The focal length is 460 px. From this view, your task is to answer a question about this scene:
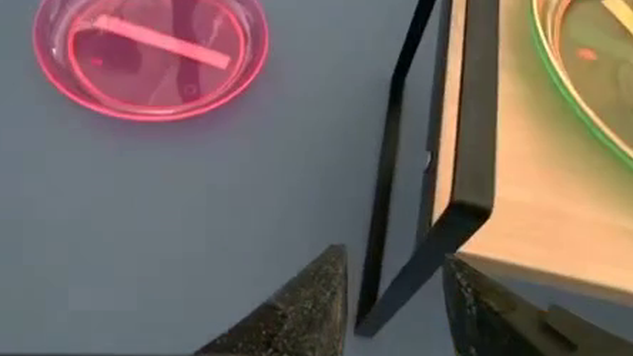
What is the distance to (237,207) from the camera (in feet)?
0.959

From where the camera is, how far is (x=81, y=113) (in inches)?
12.16

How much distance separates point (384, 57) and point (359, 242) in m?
0.161

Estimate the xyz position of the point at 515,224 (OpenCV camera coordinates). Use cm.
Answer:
(6.5, 1.5, 14.6)

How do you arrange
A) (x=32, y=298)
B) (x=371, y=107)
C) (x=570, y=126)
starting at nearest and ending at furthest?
1. (x=570, y=126)
2. (x=32, y=298)
3. (x=371, y=107)

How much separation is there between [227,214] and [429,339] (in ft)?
0.470

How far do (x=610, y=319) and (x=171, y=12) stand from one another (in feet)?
1.240

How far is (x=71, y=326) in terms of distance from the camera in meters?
0.248

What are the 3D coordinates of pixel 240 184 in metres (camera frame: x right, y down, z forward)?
(-0.048, 0.004, 0.299)

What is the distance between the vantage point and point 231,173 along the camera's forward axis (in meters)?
0.303

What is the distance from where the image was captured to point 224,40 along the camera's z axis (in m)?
0.353

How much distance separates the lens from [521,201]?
5.94 inches

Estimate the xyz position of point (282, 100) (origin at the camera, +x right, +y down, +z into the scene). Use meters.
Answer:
(-0.023, -0.056, 0.336)

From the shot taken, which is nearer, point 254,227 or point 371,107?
point 254,227

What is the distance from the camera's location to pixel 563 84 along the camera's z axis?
16.3 cm

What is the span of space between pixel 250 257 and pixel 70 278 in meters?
0.097

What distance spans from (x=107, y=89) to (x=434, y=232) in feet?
0.887

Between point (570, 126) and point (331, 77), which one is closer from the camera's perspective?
point (570, 126)

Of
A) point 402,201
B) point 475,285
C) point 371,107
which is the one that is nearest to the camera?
point 475,285

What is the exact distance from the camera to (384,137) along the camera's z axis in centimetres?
33.2

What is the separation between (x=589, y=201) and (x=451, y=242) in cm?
6.4

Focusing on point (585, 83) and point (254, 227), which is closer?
point (585, 83)

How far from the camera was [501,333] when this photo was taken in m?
0.071
